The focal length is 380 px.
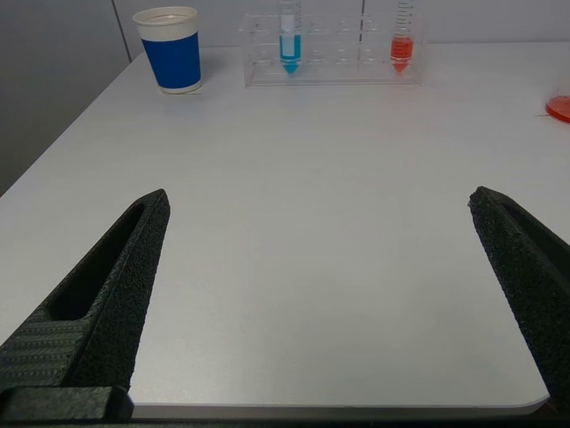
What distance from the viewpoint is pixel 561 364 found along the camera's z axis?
0.256 ft

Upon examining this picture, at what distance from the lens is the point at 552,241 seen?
90 mm

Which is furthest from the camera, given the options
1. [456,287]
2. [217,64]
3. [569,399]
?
[217,64]

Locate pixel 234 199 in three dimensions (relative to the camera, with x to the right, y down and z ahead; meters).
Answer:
(-0.045, -0.013, 0.345)

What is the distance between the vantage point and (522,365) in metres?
0.219

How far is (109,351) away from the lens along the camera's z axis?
78 mm

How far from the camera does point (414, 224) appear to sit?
0.310 metres

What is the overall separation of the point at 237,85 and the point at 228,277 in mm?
341

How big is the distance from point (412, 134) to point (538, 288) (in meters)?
0.356

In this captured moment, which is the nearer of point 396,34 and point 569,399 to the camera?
point 569,399

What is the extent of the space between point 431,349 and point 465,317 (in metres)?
0.035

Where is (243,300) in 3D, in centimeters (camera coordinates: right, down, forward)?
(-2.8, 5.9, 26.4)

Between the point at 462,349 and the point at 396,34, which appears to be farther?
the point at 396,34

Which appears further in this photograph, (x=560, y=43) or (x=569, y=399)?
(x=560, y=43)

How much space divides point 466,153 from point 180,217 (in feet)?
0.946

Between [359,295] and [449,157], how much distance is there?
20.0 cm

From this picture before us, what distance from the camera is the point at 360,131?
16.71 inches

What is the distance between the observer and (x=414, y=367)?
0.222 meters

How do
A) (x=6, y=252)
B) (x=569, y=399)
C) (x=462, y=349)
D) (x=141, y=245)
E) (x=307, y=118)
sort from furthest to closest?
1. (x=307, y=118)
2. (x=6, y=252)
3. (x=462, y=349)
4. (x=141, y=245)
5. (x=569, y=399)

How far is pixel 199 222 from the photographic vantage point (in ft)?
1.069

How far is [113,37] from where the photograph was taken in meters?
0.690

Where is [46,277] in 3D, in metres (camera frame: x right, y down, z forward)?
(-0.179, 0.048, 0.290)

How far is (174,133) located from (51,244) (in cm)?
18.1
